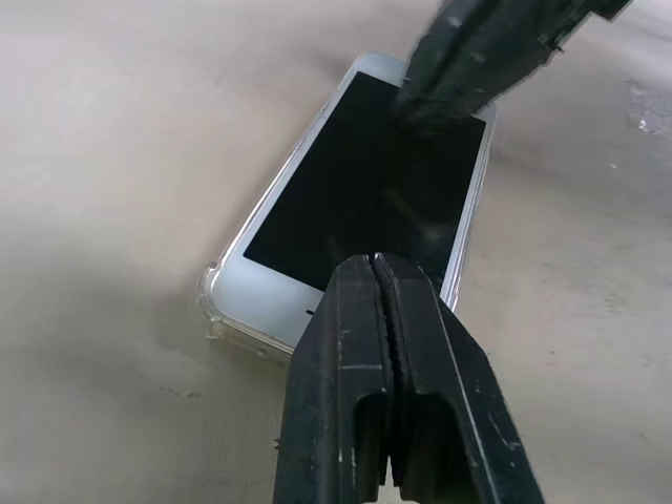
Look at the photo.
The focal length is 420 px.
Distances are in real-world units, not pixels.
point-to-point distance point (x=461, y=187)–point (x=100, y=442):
11.6 cm
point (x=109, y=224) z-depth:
10.8 cm
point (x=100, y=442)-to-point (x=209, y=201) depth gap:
3.6 cm
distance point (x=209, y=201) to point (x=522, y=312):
9.4 cm
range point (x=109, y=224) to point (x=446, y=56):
10.1 cm
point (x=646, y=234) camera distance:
14.4 cm
